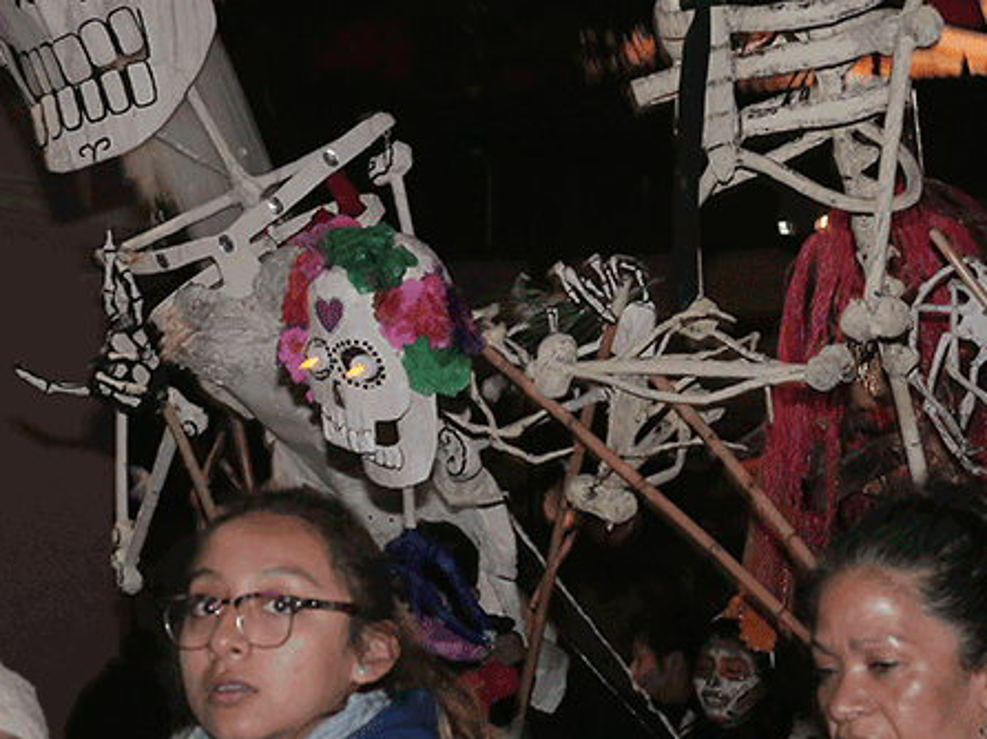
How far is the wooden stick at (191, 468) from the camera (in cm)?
503.5
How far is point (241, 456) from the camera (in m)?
5.469
